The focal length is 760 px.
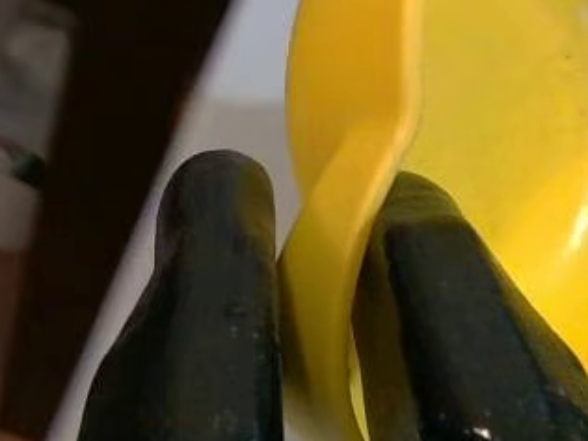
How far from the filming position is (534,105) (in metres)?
0.17

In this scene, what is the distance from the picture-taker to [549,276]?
17.0 centimetres

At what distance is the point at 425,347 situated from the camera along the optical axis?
0.218 feet

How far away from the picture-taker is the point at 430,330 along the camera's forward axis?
2.63 inches

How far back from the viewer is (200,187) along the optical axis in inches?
3.00

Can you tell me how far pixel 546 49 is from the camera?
166 mm

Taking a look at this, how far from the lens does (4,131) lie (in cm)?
68.5

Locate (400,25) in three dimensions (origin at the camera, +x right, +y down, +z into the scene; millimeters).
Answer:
(11, -20, 77)

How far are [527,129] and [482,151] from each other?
1.3 cm

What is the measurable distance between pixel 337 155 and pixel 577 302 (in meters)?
0.11

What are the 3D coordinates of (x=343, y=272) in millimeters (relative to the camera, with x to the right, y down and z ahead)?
(5, 5, 77)

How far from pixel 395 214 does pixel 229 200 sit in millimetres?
16

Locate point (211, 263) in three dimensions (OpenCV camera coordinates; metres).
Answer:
(-0.007, 0.004, 0.068)

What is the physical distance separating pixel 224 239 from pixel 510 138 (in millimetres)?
109

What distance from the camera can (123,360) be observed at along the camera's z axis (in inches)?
2.53

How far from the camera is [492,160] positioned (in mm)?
163
